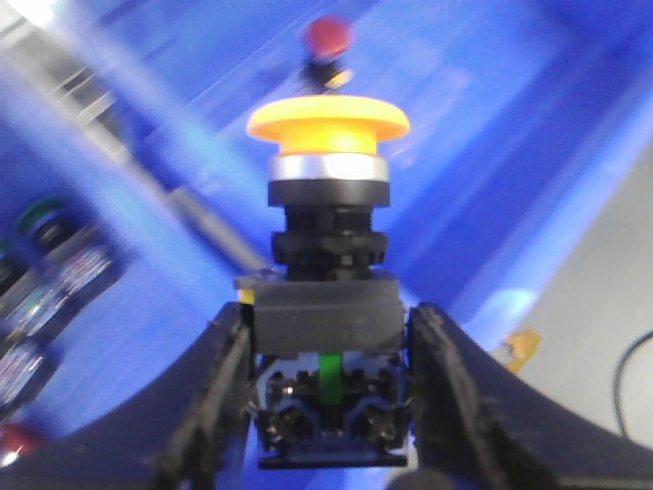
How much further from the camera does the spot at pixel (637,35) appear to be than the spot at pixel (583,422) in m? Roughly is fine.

0.43 m.

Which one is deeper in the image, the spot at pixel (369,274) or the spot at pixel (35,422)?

The spot at pixel (35,422).

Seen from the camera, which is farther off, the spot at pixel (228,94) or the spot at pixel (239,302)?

The spot at pixel (228,94).

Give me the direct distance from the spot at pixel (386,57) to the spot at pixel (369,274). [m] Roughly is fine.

0.45 m.

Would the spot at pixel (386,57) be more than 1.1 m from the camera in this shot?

No.

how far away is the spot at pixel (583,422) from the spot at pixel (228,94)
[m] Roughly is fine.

0.45 m.

